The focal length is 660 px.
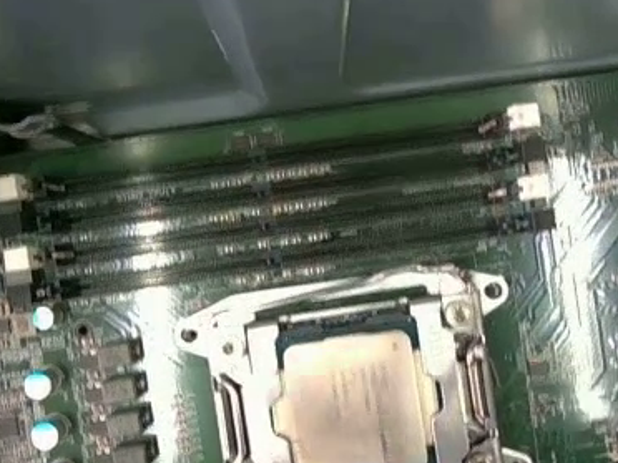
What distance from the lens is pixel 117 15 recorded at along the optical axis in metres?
0.125

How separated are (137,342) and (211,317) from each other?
0.024m

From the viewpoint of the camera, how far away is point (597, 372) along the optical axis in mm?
199

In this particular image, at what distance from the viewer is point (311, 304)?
0.653 feet

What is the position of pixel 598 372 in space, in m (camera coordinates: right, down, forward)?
(0.091, 0.044, 0.199)

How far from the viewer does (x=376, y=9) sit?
13.5 centimetres

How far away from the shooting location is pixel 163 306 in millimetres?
203

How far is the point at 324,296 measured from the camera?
200 millimetres

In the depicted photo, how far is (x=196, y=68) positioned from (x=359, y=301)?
0.269 ft

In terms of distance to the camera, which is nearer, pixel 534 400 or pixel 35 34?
pixel 35 34

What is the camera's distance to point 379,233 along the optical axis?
0.201 meters

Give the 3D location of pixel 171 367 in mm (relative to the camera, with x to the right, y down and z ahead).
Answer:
(-42, 42, 203)

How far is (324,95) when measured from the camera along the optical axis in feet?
0.642

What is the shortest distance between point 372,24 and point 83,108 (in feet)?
0.289

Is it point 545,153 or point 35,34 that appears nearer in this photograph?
point 35,34

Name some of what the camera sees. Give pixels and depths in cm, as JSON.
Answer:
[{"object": "cpu cover", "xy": [470, 392], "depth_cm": 19.5}]

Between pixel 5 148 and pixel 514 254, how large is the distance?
158mm
